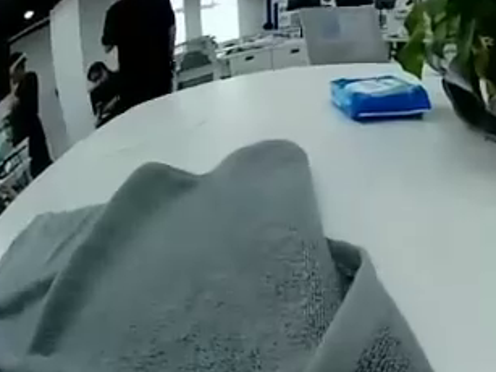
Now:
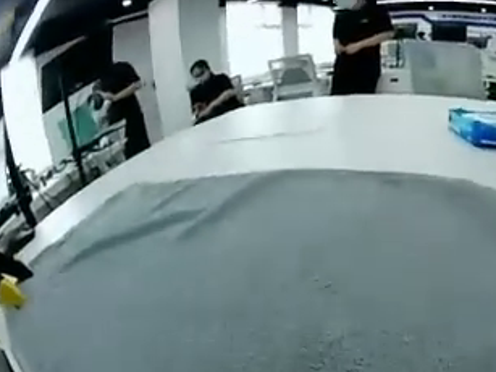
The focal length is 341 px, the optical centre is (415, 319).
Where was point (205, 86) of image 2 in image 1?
[103, 87]
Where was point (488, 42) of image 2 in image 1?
[396, 2]
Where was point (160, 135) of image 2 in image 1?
[65, 146]
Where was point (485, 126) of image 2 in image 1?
[364, 97]
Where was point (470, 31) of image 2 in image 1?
out of view
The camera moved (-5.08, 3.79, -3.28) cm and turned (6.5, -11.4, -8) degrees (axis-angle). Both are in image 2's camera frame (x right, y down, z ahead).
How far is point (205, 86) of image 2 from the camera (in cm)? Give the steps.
Match in image 1: (103, 87)
Lens distortion: too large to triangulate
Depth by eye: about 198.2 cm
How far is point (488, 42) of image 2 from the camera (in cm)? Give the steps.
Match in image 1: (396, 2)
Lens distortion: too large to triangulate
Depth by eye: about 389.7 cm
